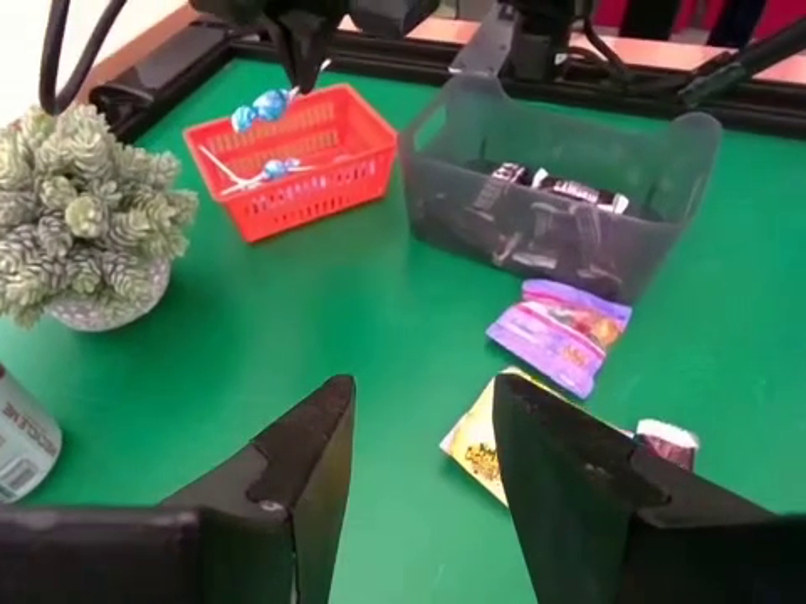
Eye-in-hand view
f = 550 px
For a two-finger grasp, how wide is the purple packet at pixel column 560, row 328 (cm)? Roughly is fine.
approx. 6 cm
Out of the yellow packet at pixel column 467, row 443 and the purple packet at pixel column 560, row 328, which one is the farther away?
the purple packet
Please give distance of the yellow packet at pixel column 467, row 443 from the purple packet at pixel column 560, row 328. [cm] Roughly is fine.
approx. 10 cm
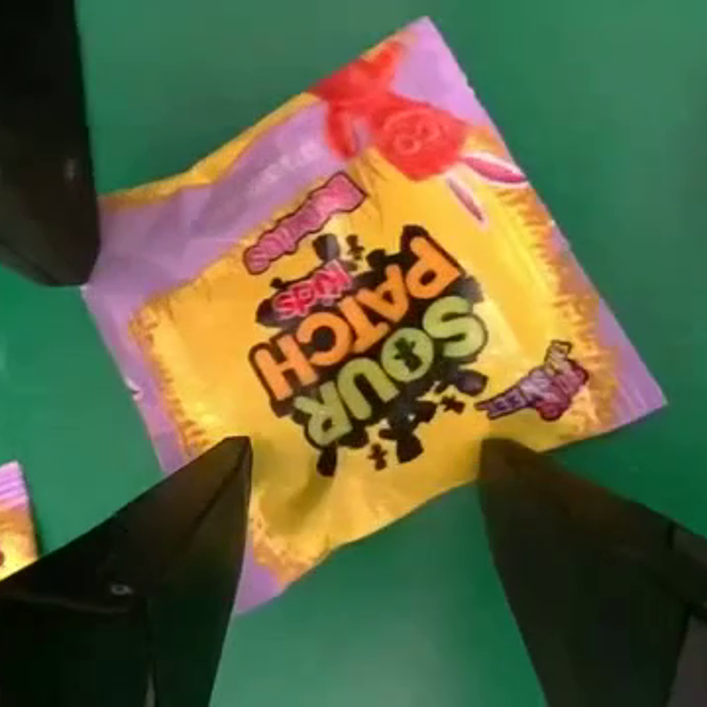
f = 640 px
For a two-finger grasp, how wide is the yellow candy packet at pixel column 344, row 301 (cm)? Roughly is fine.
approx. 8 cm
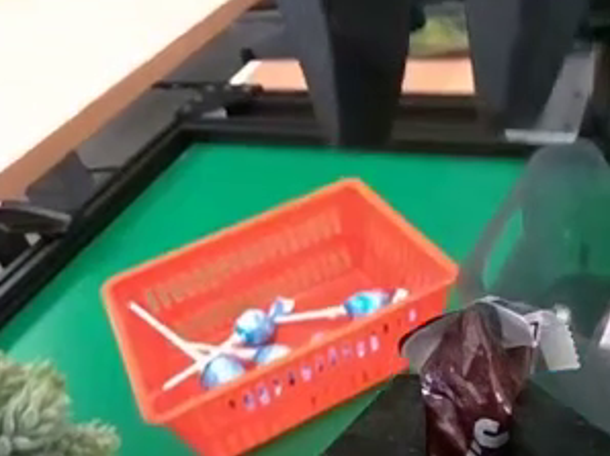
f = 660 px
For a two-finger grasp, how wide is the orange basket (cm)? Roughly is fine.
approx. 15 cm
